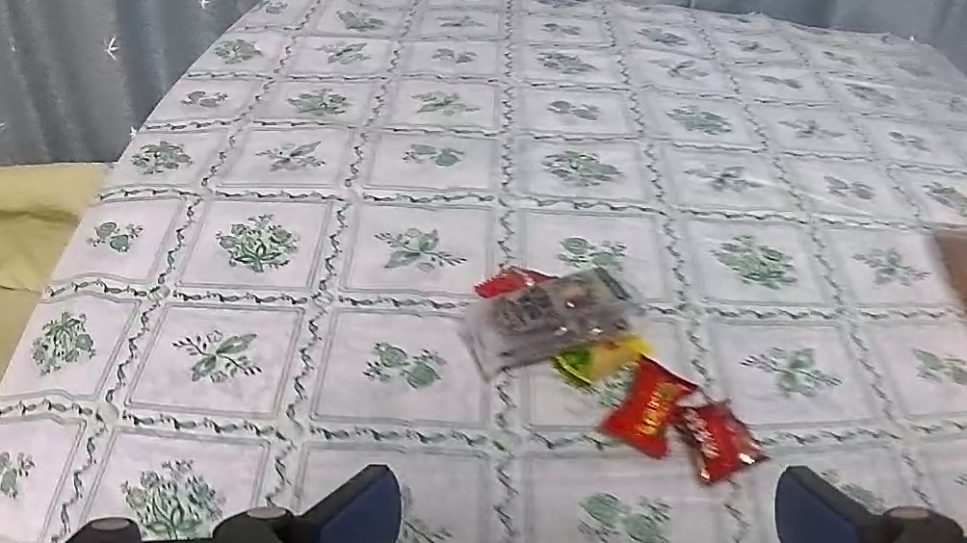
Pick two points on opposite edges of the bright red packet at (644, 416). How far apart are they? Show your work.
True size ≈ 4.0 cm
Opposite edges: (630, 444), (668, 370)
Size in pixels = √((668 - 630)² + (444 - 370)²) = 83 px
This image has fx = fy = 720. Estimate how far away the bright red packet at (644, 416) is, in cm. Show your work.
Distance = focal length · true size / size in pixels = 720 · 4.0 / 83 = 34.7 cm
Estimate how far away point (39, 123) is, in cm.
81.3
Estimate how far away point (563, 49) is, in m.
0.636
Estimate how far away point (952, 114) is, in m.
0.651
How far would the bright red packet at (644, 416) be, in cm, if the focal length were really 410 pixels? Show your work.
Distance = focal length · true size / size in pixels = 410 · 4.0 / 83 = 19.8 cm
